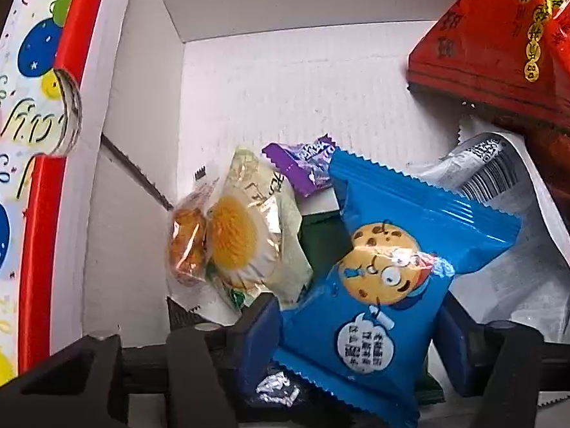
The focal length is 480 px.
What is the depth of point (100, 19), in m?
0.139
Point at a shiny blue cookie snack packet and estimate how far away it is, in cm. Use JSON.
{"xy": [359, 336], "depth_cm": 13.8}
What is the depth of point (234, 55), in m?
0.246
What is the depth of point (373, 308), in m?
0.136
